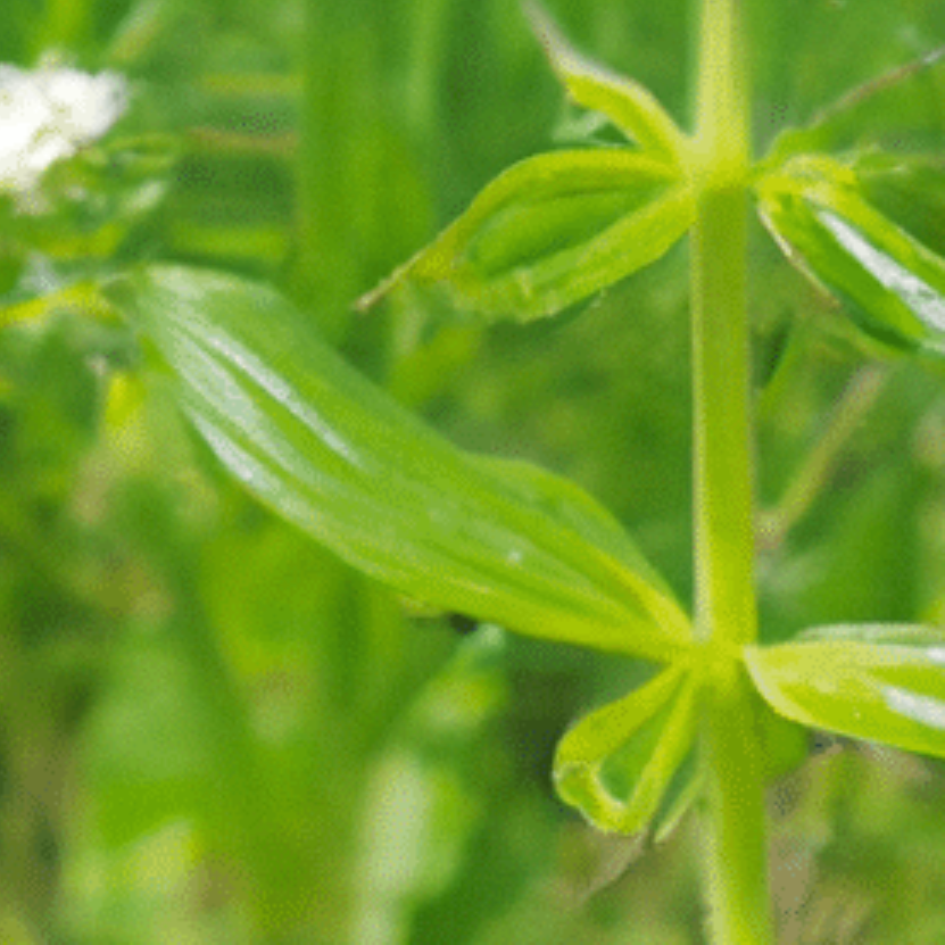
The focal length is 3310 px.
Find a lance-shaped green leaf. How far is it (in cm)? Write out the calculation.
Position in the image: (390, 472)
Opposite edges: (110, 288), (670, 656)
Span in the image = sqrt((670 - 110)^2 + (656 - 288)^2) = 670 px
Actual span: about 3.8 cm
Depth = focal length * actual span / span in the image = 3310 * 3.8 / 670 = 18.8 cm
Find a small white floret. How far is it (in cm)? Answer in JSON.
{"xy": [22, 131], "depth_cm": 22.1}
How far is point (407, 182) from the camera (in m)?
0.243
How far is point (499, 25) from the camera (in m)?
0.243
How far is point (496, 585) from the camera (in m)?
0.183
